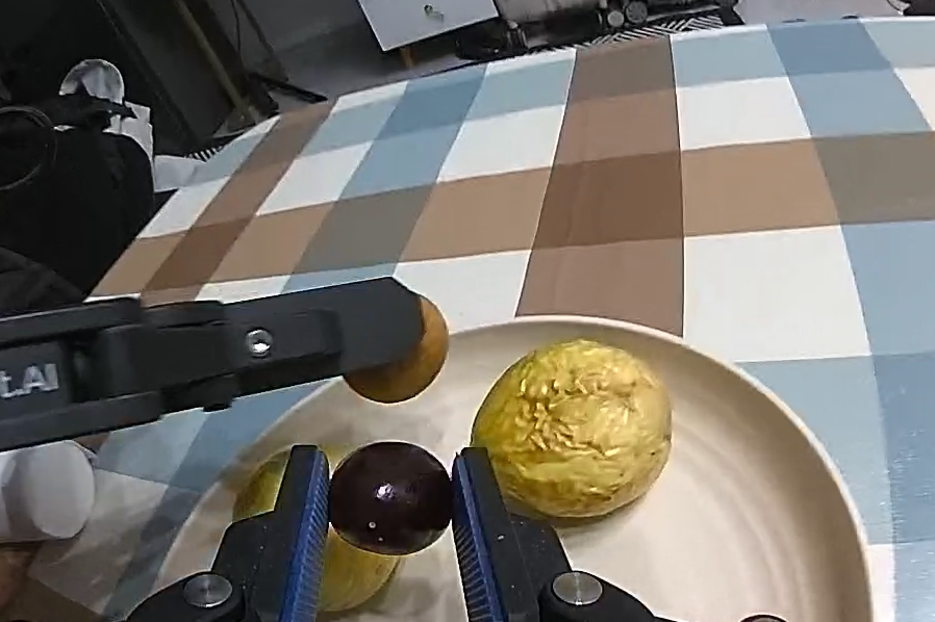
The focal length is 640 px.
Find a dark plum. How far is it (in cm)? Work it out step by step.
Pixel: (388, 493)
Edges: (390, 442), (390, 554)
Span in pixels = 554 - 442 = 112 px
Actual span ≈ 2.3 cm
Distance = focal length · actual span / span in pixels = 640 · 2.3 / 112 = 13.1 cm
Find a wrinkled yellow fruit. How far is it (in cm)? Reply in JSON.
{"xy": [574, 428], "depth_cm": 14.5}
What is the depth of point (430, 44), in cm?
169.3
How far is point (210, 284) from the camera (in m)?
0.368
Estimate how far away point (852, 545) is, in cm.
10.7
